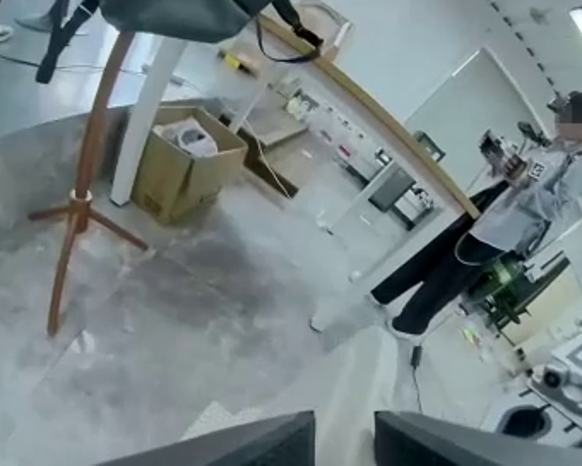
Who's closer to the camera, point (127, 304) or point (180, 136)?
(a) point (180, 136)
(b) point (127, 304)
(b)
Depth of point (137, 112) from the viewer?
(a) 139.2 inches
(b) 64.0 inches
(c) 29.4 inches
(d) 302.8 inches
(c)
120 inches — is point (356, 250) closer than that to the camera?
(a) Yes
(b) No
(a)
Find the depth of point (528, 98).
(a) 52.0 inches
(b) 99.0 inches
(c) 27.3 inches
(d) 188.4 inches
(b)
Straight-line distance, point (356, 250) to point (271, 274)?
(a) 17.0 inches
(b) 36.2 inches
(b)
